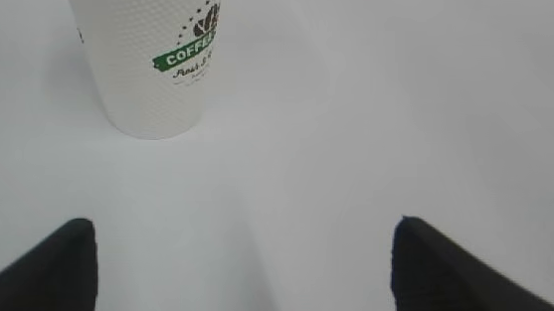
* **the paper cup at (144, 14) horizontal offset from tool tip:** Left by 1.6 in
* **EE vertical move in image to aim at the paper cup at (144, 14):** Up
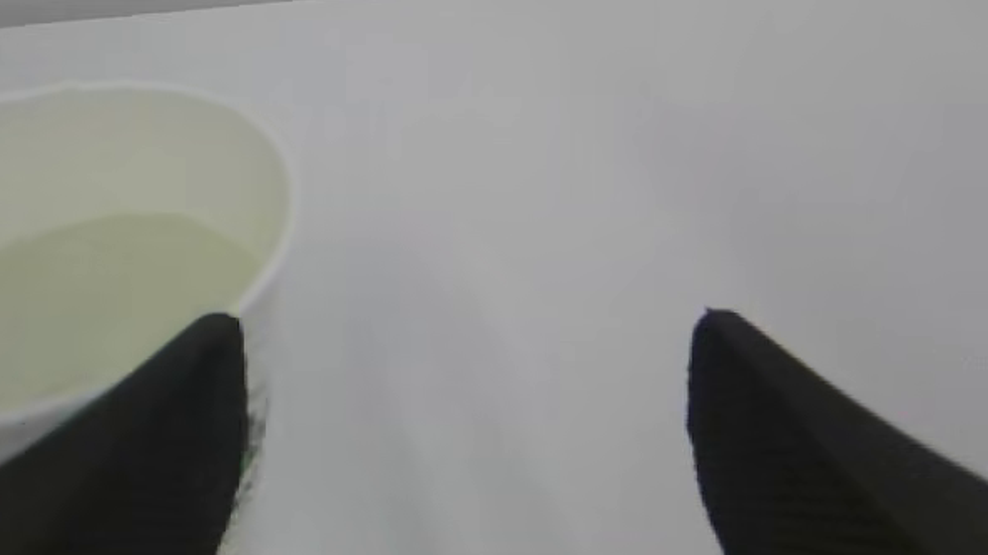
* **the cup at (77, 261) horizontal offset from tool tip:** Left by 3.5 in
